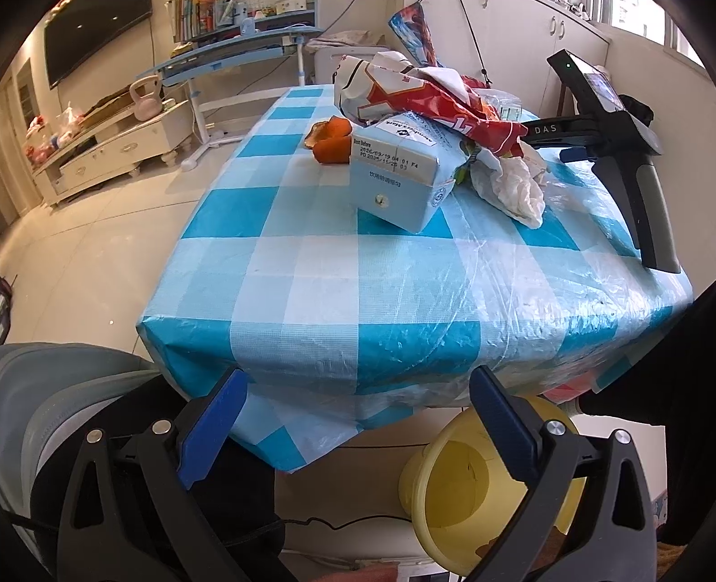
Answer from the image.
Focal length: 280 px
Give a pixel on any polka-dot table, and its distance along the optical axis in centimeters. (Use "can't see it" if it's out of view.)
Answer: can't see it
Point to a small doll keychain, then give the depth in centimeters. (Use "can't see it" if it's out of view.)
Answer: can't see it
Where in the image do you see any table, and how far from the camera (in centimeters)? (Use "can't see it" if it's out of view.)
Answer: (312, 277), 13 cm
